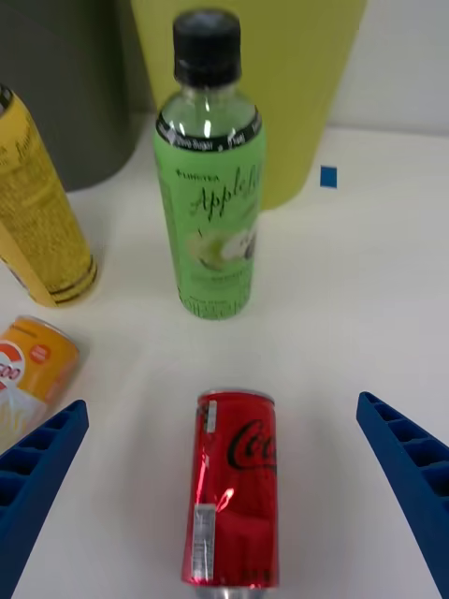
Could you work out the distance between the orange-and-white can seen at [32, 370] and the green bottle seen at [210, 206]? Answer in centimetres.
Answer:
15.6
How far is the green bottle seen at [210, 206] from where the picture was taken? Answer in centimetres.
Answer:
20.7
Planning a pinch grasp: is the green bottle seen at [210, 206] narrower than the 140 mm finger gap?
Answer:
yep
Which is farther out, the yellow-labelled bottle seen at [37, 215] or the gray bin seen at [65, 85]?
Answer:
gray bin
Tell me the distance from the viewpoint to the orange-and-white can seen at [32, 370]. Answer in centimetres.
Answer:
23.7
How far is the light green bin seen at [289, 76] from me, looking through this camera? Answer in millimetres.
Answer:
271
